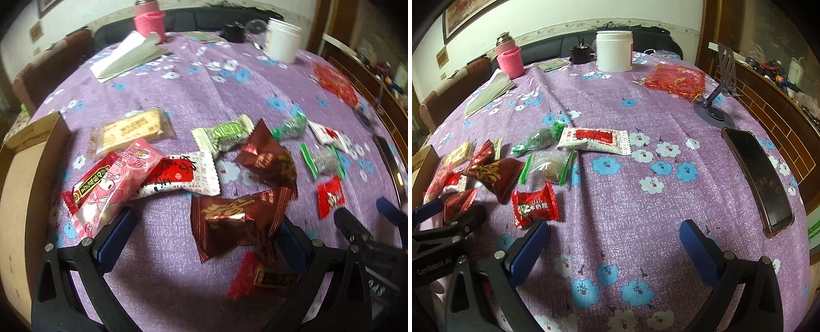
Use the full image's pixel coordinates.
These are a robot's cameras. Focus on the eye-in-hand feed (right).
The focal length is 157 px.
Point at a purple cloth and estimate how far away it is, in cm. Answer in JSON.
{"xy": [667, 107], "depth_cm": 21.0}
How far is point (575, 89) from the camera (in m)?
0.246
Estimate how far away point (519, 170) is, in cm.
14.3
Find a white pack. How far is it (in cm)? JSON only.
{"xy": [595, 140], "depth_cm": 15.0}
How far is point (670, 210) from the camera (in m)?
0.120
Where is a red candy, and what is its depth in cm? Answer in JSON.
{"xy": [534, 204], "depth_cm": 10.7}
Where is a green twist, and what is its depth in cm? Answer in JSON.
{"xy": [539, 139], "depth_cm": 15.5}
